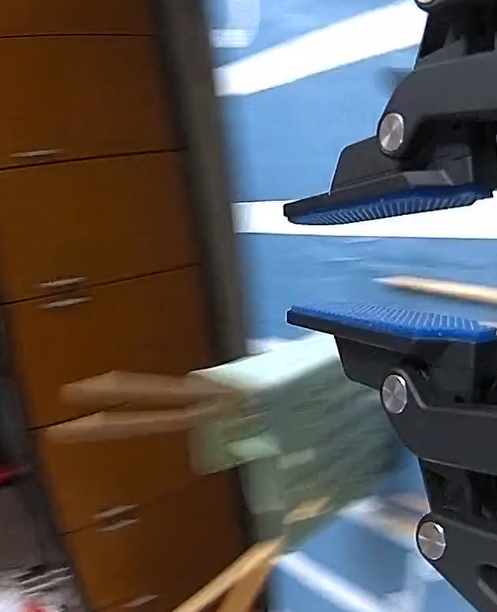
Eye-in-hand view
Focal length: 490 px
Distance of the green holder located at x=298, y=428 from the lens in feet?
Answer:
0.9 feet
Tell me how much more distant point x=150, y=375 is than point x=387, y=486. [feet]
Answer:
3.7 feet
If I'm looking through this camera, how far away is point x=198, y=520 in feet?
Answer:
5.5 feet
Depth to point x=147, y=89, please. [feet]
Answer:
4.8 feet
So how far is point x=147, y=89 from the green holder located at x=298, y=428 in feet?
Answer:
4.7 feet
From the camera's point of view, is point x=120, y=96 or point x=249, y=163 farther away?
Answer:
point x=120, y=96
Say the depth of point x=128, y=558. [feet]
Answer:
4.9 feet
